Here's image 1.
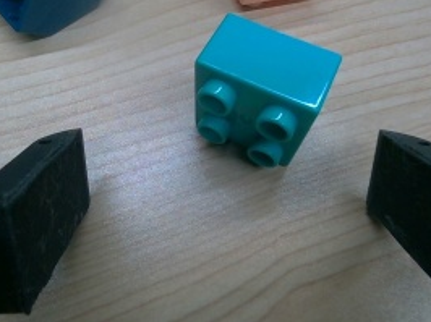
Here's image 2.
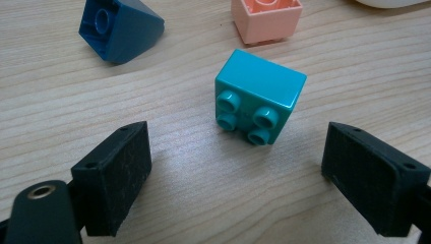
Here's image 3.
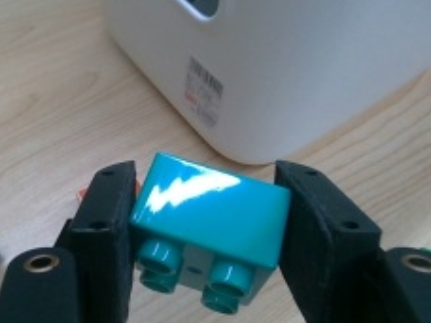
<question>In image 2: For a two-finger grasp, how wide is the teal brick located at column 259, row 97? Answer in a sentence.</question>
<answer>I'd put it at 1.2 inches.</answer>
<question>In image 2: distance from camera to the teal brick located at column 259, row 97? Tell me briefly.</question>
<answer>Roughly 3.3 inches from the viewpoint.</answer>
